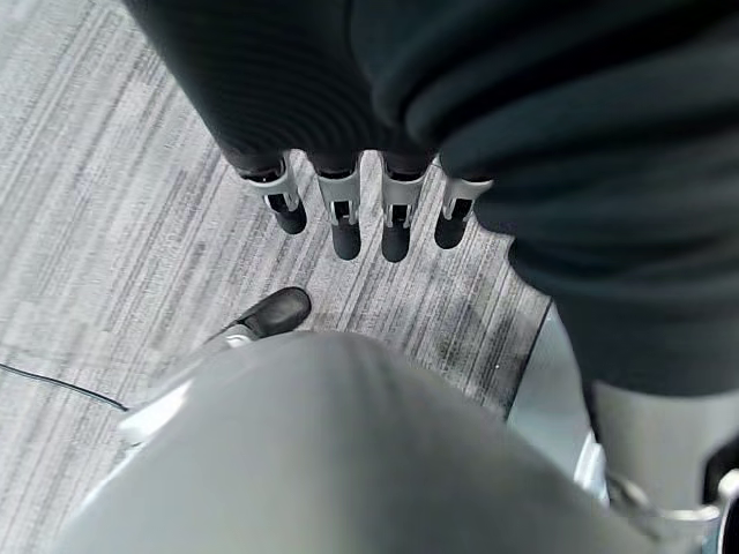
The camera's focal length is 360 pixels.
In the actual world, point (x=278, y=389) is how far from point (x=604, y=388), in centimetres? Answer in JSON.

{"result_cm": 15.7}

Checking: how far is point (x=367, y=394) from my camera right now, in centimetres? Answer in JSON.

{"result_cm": 18.6}

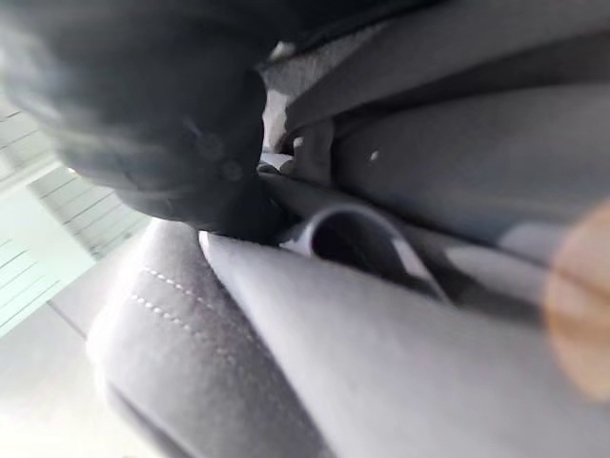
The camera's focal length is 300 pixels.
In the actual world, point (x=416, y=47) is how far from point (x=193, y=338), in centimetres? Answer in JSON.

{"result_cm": 8.1}

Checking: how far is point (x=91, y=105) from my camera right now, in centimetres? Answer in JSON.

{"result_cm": 4.8}

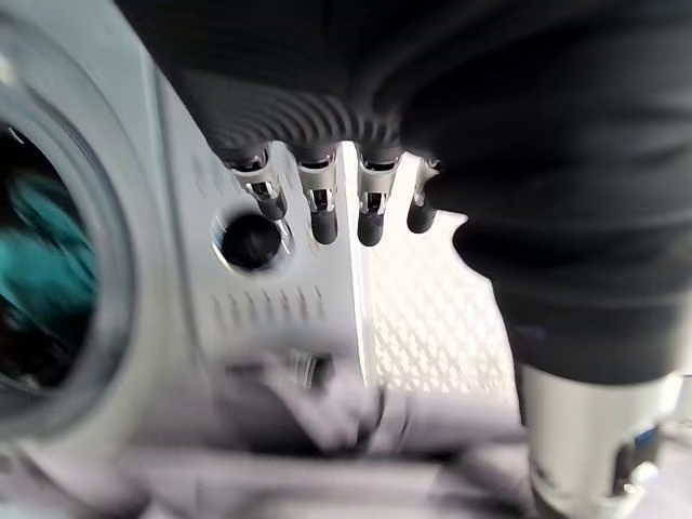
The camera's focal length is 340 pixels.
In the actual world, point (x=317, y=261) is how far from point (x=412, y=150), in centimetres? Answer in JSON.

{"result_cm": 17.0}

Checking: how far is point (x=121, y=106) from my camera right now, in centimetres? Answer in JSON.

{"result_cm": 22.3}

